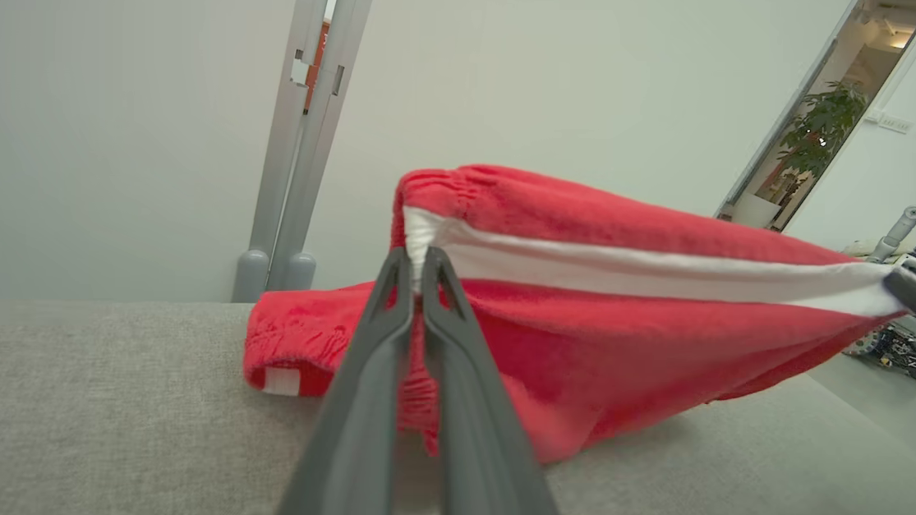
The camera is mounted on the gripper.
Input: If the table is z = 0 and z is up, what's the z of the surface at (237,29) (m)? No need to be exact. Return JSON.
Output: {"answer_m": 0.16}
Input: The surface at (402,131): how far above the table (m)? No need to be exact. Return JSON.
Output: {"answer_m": 0.10}
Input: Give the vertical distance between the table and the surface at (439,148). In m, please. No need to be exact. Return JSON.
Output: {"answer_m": 0.10}
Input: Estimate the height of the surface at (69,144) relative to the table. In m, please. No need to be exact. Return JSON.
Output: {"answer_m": 0.00}
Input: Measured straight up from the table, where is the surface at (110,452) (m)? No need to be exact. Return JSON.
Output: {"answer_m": 0.00}
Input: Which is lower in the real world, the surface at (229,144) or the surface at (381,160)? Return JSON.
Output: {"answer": "surface at (229,144)"}
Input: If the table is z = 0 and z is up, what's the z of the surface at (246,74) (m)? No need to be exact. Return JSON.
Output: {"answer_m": 0.12}
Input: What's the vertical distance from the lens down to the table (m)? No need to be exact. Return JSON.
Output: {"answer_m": 0.16}
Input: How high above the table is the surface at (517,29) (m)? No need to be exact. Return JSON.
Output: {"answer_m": 0.28}
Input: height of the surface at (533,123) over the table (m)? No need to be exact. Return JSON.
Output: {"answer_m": 0.17}
